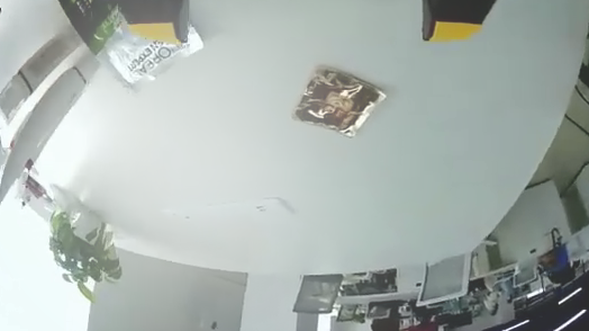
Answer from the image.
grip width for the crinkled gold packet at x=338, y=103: 6 cm.
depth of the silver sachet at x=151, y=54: 16 cm.
